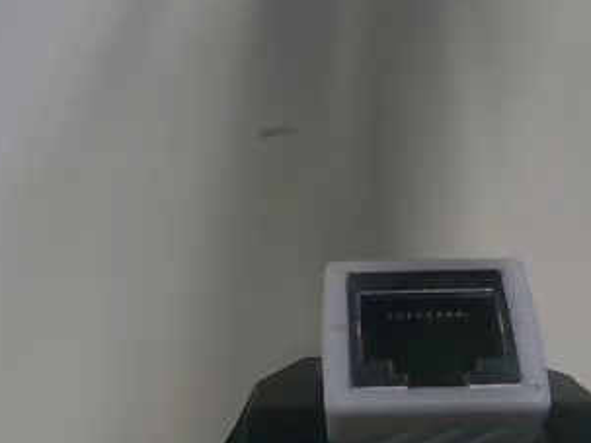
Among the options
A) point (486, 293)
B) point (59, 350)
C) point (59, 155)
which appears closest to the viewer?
point (486, 293)

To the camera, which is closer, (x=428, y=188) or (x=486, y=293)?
(x=486, y=293)

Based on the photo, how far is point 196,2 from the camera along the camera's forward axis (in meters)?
0.19

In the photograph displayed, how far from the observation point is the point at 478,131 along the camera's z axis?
15.1 cm

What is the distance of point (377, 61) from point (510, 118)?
32 millimetres

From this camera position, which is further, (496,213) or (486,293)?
(496,213)

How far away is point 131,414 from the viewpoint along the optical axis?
0.359ft

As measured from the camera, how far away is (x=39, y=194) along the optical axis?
146mm

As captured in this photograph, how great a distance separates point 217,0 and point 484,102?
0.07 m

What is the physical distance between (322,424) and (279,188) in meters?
0.07

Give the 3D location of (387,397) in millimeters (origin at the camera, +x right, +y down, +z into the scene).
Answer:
(9, 16, 70)

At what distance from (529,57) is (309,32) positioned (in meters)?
0.05

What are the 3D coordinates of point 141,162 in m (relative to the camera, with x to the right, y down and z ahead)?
(-0.029, -0.011, 0.150)

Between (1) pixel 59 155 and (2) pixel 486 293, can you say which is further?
(1) pixel 59 155

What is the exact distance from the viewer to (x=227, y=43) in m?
0.18

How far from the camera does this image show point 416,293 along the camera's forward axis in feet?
0.26

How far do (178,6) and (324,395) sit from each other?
0.14 meters

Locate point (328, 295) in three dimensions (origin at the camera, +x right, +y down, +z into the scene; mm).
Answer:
(4, 8, 80)

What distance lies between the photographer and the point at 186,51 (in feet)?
0.58

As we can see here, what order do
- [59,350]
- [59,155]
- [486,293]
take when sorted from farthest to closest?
1. [59,155]
2. [59,350]
3. [486,293]

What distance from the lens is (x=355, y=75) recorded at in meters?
0.17

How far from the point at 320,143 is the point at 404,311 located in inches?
3.05

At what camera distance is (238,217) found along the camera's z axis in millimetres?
138
